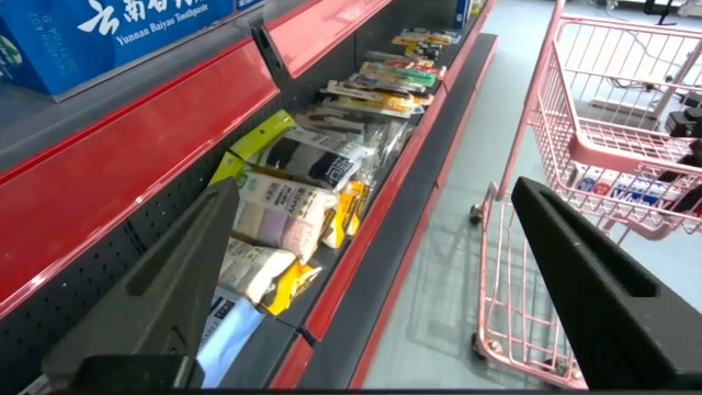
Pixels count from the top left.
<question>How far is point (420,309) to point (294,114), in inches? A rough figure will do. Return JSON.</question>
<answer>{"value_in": 27}</answer>
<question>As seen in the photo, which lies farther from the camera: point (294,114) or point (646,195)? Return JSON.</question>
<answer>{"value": "point (294,114)"}</answer>
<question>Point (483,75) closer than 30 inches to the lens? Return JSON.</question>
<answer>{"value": false}</answer>
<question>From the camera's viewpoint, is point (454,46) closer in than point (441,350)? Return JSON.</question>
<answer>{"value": false}</answer>
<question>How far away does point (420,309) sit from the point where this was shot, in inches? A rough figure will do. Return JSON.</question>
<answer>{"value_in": 44}</answer>
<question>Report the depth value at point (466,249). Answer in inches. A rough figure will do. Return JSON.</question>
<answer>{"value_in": 50}</answer>
